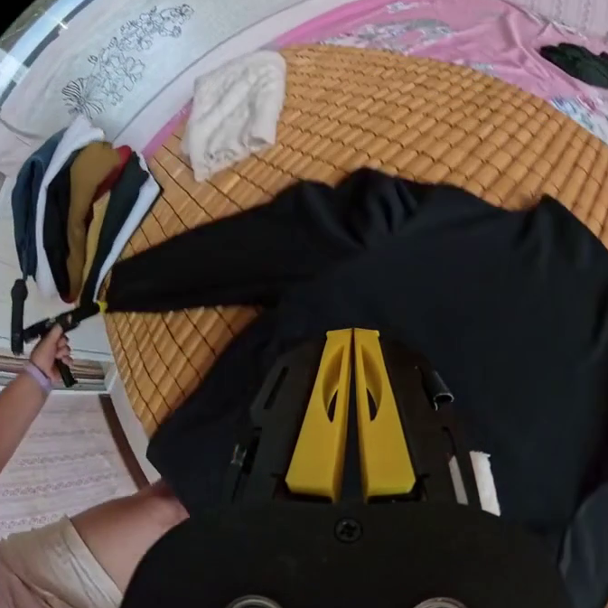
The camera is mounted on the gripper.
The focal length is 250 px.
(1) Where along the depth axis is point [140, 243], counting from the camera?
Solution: Roughly 41.4 centimetres.
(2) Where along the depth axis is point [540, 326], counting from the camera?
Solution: Roughly 14.8 centimetres.
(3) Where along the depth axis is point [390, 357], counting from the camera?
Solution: Roughly 9.2 centimetres.
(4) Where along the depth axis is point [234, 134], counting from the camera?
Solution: Roughly 34.5 centimetres.
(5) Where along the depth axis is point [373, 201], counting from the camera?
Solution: Roughly 21.1 centimetres.
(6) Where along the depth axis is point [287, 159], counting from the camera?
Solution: Roughly 31.4 centimetres.
